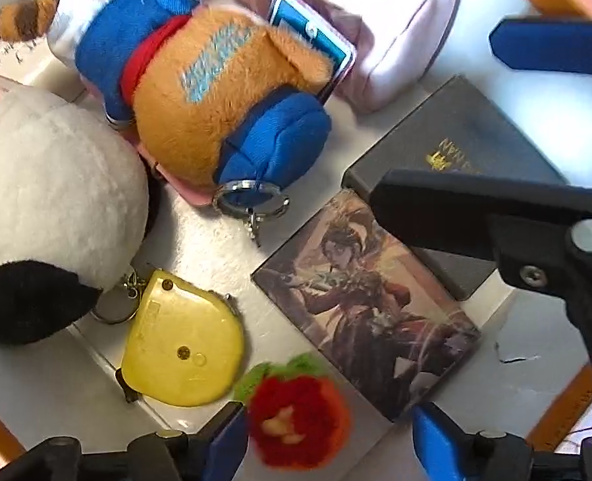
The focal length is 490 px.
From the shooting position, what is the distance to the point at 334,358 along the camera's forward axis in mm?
196

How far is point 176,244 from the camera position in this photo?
0.211m

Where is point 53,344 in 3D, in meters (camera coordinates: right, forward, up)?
(-0.095, 0.172, -0.038)

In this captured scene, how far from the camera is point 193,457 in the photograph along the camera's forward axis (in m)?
0.098

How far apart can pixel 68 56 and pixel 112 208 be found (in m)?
0.071

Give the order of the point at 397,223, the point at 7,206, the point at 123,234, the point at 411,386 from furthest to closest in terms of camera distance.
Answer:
the point at 411,386, the point at 123,234, the point at 7,206, the point at 397,223

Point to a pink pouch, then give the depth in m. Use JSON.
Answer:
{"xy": [348, 9], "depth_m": 0.168}

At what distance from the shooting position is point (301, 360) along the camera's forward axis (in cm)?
20.2

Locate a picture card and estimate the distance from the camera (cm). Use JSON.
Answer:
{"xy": [367, 306], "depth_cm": 19.7}

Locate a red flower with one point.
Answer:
(299, 418)

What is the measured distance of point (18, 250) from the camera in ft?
0.440

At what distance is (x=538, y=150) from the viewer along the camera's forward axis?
0.196 metres

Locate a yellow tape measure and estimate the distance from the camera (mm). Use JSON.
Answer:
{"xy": [180, 344], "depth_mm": 199}

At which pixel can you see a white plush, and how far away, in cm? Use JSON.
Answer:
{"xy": [48, 193], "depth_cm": 13.8}

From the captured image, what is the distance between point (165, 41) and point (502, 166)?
0.471 ft

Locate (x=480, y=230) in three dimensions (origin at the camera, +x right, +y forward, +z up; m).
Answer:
(0.038, 0.096, 0.003)

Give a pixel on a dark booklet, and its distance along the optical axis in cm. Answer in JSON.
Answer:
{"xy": [460, 147], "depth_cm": 19.8}

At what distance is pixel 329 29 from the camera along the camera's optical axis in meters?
0.168

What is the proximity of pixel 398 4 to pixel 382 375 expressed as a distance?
0.475ft

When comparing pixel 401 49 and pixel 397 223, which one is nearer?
pixel 397 223

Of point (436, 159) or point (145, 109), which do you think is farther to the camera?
point (436, 159)

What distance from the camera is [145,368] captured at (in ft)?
0.645
